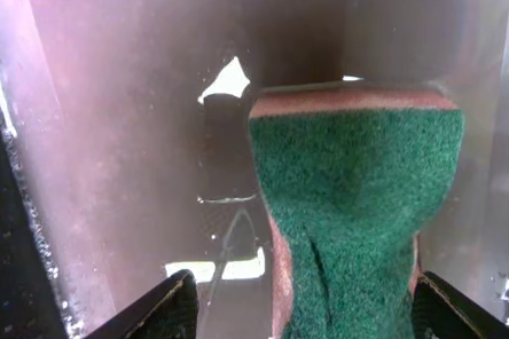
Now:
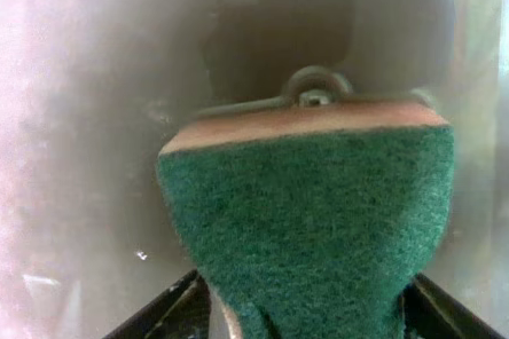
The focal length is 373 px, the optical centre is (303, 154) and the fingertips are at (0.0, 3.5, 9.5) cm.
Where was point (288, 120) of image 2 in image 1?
[340, 99]
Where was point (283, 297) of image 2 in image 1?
[331, 228]
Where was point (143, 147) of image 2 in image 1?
[218, 114]
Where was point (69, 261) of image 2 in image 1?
[151, 202]
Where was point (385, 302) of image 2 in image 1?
[402, 239]
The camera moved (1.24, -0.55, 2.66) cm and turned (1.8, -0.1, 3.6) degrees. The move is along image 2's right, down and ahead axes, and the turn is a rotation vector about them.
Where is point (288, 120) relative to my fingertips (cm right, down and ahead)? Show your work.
Match in image 1: (340, 99)
Lens distortion: small
Without the rotation = (340, 99) rotated by (-1.8, 0.1, -3.6) degrees = (337, 109)
Shift in x = 337 - 288 = 49 px
Pixels from centre = 337 - 303 = 34 px
Depth = (focal length * move right - pixels from centre * move ahead) / shift = (373 * 1.24 - 34 * 2.66) / 49 = (462.52 - 90.44) / 49 = 372.08 / 49 = 7.6 cm
Right of the camera = (x - centre x) * depth / focal length = (288 - 303) * 7.6 / 373 = -0.3 cm
Down from the camera = (y - centre y) * depth / focal length = (120 - 154) * 7.6 / 373 = -0.7 cm
From the fingertips = (right, down, depth) - fingertips = (-0.3, -0.7, 7.6) - (0.0, 3.5, 9.5) = (-0.3, -4.2, -1.9) cm
Would the fingertips close on that exact spot? no
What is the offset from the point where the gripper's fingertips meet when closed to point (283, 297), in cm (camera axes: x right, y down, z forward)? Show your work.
Match in image 1: (331, 228)
Lens distortion: small
Without the rotation = (331, 228) rotated by (-1.8, 0.1, -3.6) degrees = (337, 238)
Shift in y = 238 - 297 = -59 px
Pixels from centre = 238 - 154 = 84 px
Depth = (focal length * move down - pixels from centre * move ahead) / shift = (373 * (-0.55) - 84 * 2.66) / (-59) = (-205.15 - 223.44) / (-59) = -428.59 / (-59) = 7.3 cm
Right of the camera = (x - centre x) * depth / focal length = (283 - 303) * 7.3 / 373 = -0.4 cm
Down from the camera = (y - centre y) * depth / focal length = (297 - 154) * 7.3 / 373 = 2.8 cm
From the fingertips = (right, down, depth) - fingertips = (-0.4, 2.8, 7.3) - (0.0, 3.5, 9.5) = (-0.4, -0.7, -2.2) cm
Would the fingertips close on that exact spot? maybe
